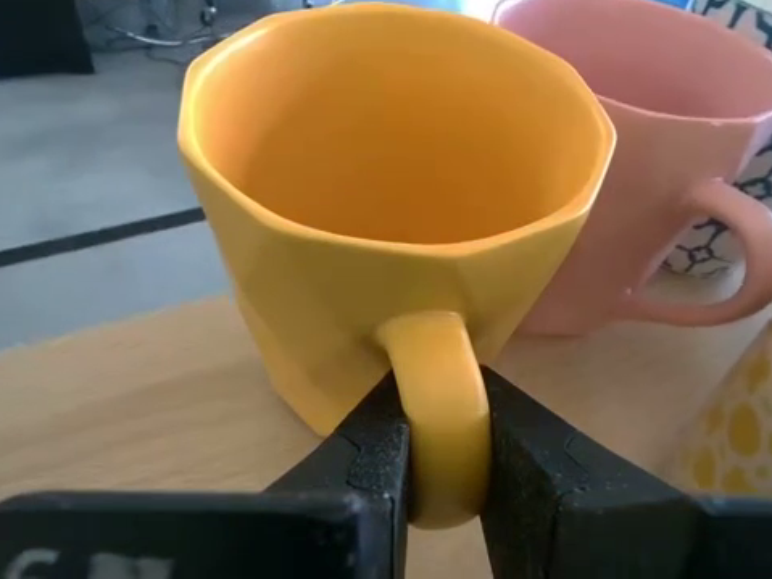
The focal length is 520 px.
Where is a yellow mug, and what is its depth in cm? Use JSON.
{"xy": [395, 137], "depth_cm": 14.7}
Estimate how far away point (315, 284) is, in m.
0.09
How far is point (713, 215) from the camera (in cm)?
13.9
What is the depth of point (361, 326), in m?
0.10
